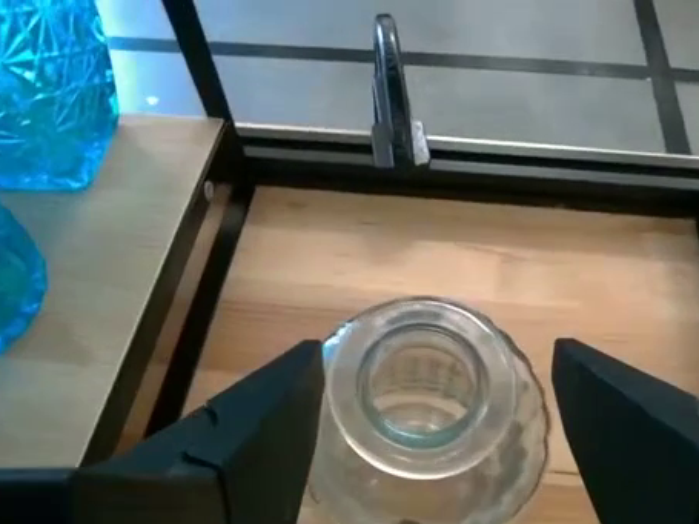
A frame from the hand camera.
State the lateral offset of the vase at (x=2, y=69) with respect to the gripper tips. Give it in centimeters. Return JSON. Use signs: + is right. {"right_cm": -13.0}
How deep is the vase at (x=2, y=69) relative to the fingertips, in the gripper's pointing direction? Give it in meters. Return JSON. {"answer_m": 0.067}
